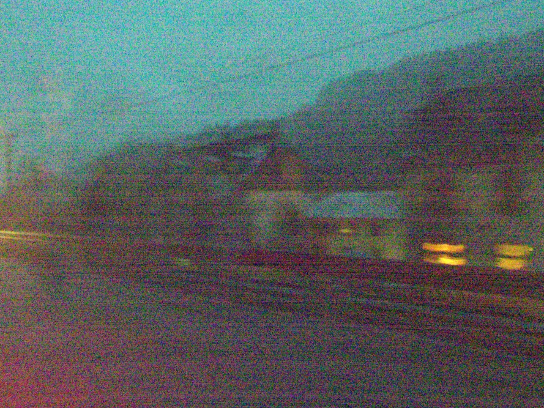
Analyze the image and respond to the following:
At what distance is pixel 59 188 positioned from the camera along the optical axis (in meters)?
40.8

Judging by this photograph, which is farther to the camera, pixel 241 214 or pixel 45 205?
pixel 45 205

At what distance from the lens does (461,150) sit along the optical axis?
21.7 m

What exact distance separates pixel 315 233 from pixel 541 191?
1035 centimetres

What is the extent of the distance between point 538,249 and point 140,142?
28.6 metres

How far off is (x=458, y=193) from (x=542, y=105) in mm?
5590

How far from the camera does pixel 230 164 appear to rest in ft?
113

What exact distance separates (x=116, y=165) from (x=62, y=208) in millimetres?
8811

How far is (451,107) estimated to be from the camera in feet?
72.3

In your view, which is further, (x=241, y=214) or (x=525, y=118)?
(x=241, y=214)

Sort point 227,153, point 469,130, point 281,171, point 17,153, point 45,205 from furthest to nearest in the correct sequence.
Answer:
point 45,205
point 281,171
point 227,153
point 17,153
point 469,130

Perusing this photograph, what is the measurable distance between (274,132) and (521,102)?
19.5m

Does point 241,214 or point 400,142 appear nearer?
point 400,142

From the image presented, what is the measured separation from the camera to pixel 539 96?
71.8 ft

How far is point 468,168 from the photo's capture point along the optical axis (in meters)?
21.7

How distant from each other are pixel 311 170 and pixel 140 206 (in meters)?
15.2

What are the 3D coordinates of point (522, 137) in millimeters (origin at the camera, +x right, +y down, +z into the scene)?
(11655, -3036, 20291)

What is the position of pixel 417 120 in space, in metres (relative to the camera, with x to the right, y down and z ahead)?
(8.57, -4.80, 25.42)

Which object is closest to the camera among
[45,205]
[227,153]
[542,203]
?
[542,203]

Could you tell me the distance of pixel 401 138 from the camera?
2489 centimetres

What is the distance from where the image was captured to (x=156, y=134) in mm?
35330

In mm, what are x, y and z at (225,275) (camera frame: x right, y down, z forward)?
(-2589, 3831, 23069)

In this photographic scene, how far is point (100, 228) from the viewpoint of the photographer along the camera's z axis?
109 feet
